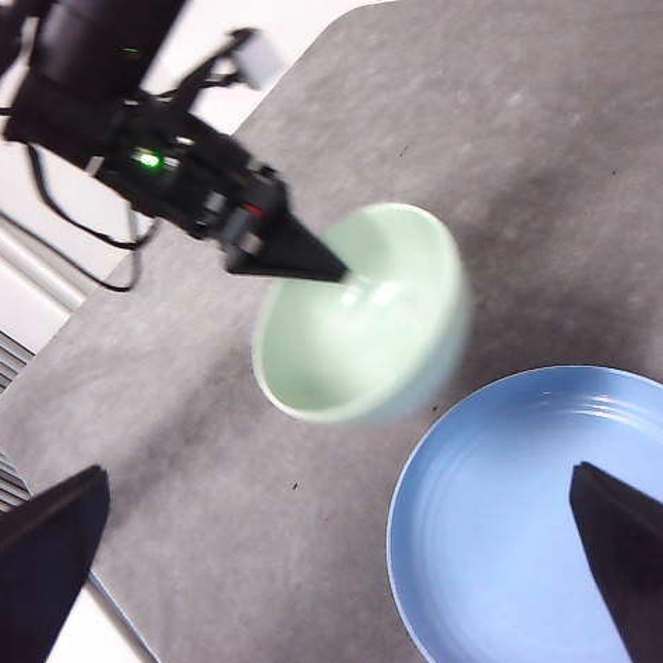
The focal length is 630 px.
The sideways direction that takes the gripper away from the green bowl at pixel [363, 348] is left.
To bring the blue plate at pixel [490, 578] to the horizontal middle of the image, push it to the left.
The way the blue plate at pixel [490, 578] must go, vertically in the frame, to land at the green bowl at pixel [363, 348] is up.
